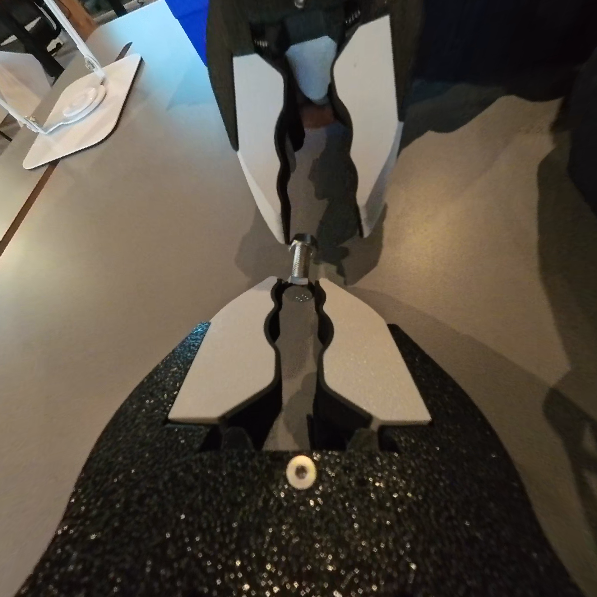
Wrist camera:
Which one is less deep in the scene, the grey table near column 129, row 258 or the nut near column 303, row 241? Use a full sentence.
Between the grey table near column 129, row 258 and the nut near column 303, row 241, the lens is nearest to the nut.
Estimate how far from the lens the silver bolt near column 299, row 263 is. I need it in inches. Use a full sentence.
Looking through the camera, the silver bolt near column 299, row 263 is about 5.6 inches away.
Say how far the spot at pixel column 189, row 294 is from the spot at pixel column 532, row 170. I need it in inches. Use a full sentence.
The 3D distance between the spot at pixel column 189, row 294 and the spot at pixel column 532, row 170 comes to 9.6 inches.
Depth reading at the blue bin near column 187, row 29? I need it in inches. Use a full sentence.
The distance between the lens and the blue bin near column 187, row 29 is 11.6 inches.
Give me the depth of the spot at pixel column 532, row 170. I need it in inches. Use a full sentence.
Judging by eye, the spot at pixel column 532, row 170 is 6.1 inches from the camera.
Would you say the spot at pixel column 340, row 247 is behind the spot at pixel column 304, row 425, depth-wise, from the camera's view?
Yes.
